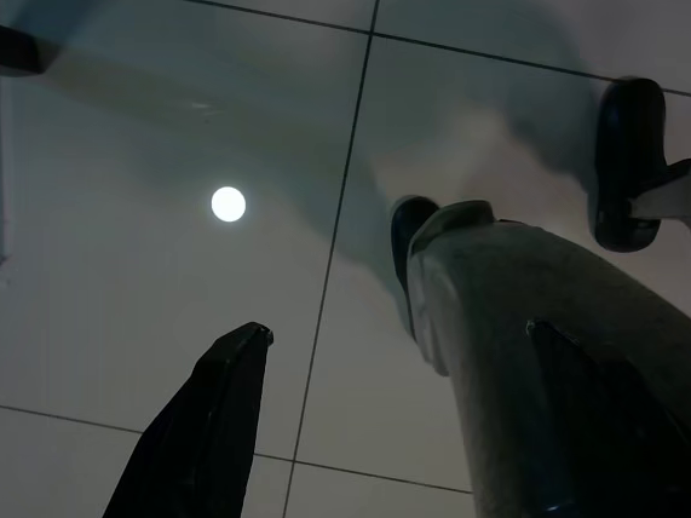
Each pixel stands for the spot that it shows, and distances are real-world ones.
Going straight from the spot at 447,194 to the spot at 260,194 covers 218 mm.
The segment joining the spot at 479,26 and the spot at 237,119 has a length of 283 mm.
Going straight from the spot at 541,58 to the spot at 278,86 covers 290 mm.
